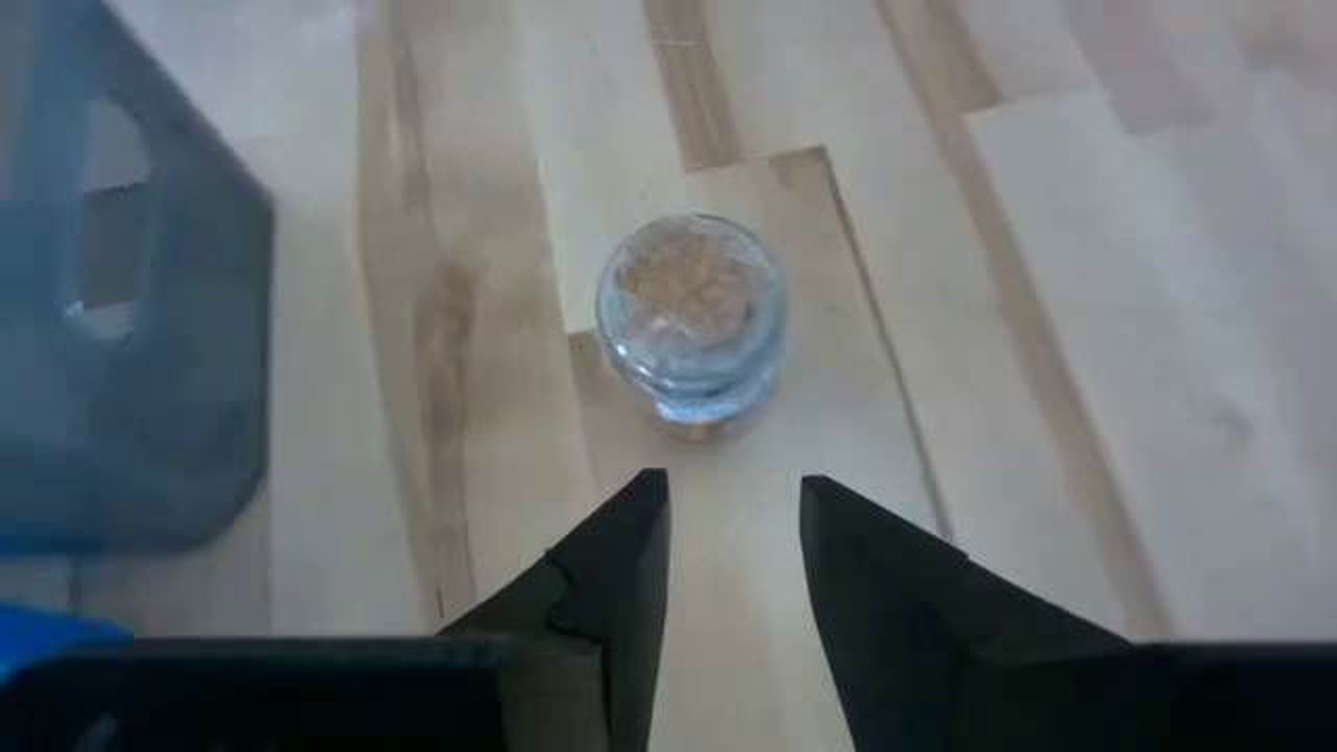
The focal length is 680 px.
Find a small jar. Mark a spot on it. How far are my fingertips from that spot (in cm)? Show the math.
Where the fingertips would meet: at (737, 500), depth: about 11.0 cm
Small jar: at (690, 320), depth: about 13.1 cm
Ahead = object depth - fingertip depth = 13.1 - 11.0 = 2.1 cm
Right of the fingertips: about -0.7 cm
Down from the fingertips: about -3.1 cm
Distance = sqrt(ahead^2 + right^2 + down^2) = sqrt(2.1^2 + (-0.7)^2 + (-3.1)^2) = 3.8 cm
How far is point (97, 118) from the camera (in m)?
0.142
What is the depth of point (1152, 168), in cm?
19.7
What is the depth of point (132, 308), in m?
0.144
